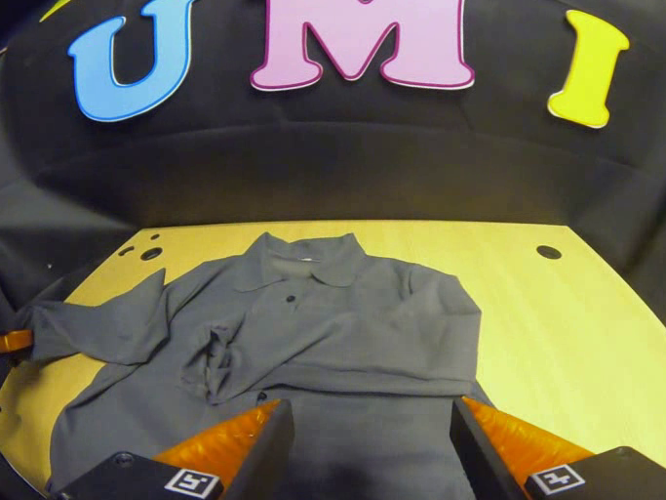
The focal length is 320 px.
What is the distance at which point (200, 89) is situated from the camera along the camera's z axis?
0.456 meters

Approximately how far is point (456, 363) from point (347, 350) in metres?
0.121

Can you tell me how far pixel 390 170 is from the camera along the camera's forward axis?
0.582 m

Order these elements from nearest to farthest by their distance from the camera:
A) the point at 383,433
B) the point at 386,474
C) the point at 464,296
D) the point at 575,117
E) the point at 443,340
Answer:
the point at 386,474
the point at 383,433
the point at 443,340
the point at 464,296
the point at 575,117

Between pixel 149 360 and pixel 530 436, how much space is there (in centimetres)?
43.6

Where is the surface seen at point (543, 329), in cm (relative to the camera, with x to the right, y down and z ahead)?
(28.7, 12.0, 34.4)

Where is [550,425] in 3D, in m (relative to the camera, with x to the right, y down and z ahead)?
(0.221, 0.203, 0.215)

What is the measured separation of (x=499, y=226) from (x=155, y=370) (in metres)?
0.724

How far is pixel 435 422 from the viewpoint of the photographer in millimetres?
248

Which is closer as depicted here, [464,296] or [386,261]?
[464,296]

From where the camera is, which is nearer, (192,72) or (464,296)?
(464,296)

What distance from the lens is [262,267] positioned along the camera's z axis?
21.25 inches

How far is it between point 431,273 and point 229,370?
330 millimetres

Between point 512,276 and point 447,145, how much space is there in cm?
29.5

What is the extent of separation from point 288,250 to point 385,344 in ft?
1.049

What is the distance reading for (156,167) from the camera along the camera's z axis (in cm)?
58.0

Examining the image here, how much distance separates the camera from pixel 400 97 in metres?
0.464

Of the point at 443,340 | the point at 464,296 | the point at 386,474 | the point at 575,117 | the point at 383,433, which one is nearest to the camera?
the point at 386,474

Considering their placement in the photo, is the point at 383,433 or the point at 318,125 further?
the point at 318,125

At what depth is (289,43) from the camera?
397 mm

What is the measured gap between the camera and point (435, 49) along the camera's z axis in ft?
1.265

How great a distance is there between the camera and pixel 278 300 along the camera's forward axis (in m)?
0.468

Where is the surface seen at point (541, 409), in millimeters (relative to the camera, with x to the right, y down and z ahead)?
(219, 191, 236)
